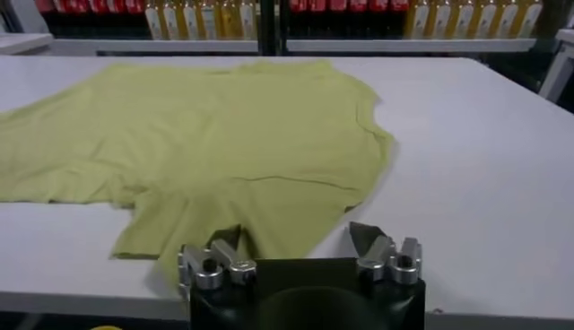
sensor-to-surface at (284,99) distance (cm): 46
straight-line distance the surface at (347,46) to the surface at (83,41) (cm): 102
sensor-to-surface at (414,127) distance (cm): 39
the surface at (347,46) depth (cm): 108
the T-shirt @ (225,143) → the surface at (400,47) length (cm): 96
camera-to-T-shirt @ (225,143) distance (cm): 35
depth to the surface at (441,307) (cm): 19
